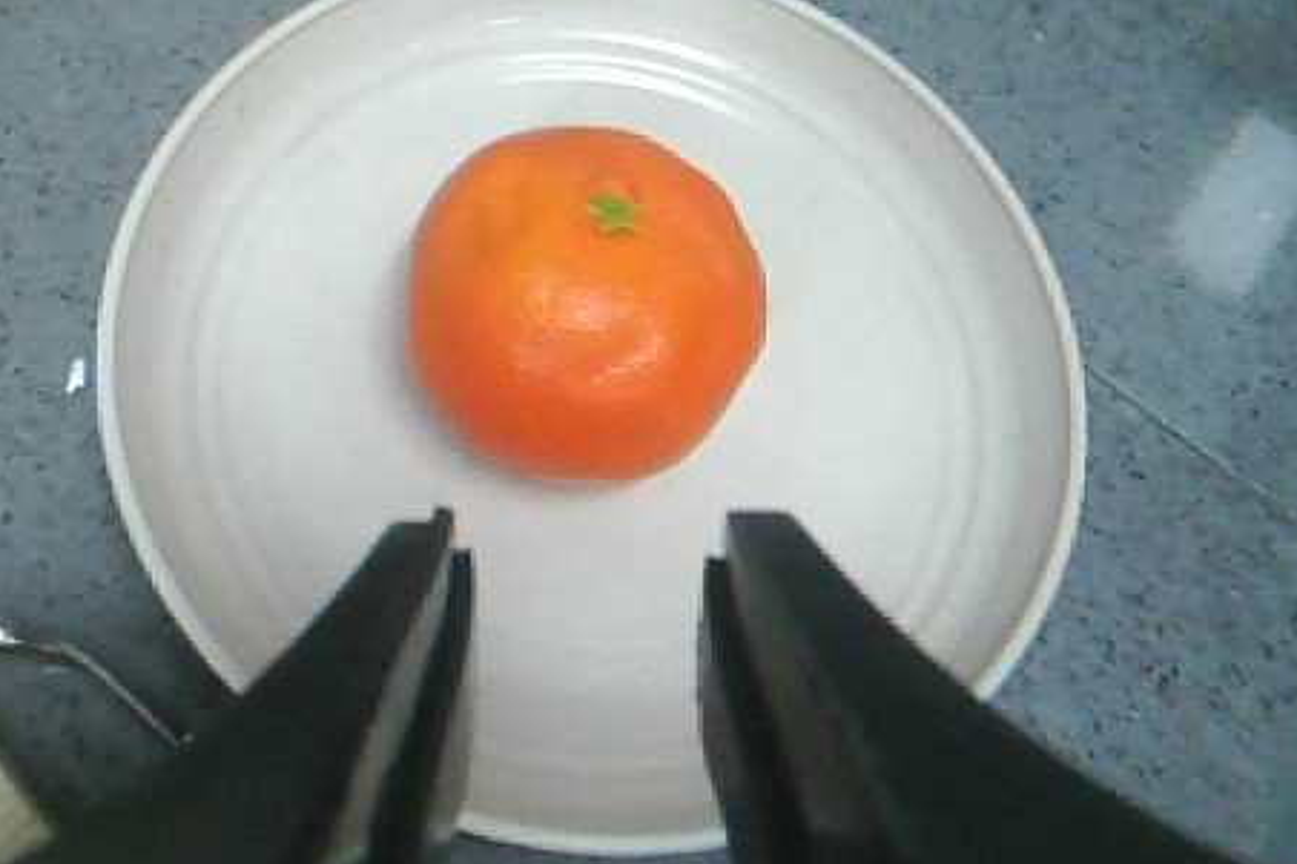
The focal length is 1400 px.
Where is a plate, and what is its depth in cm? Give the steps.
Position in the image: (242, 486)
Endpoints: (175, 617), (985, 156)
Apparent size = sqrt((985 - 175)^2 + (617 - 156)^2) = 932 px
Physical size ≈ 19.7 cm
Distance from the camera = focal length * physical size / apparent size = 1400 * 19.7 / 932 = 29.6 cm
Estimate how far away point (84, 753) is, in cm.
25.5
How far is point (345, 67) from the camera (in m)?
0.32
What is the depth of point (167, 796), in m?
0.07
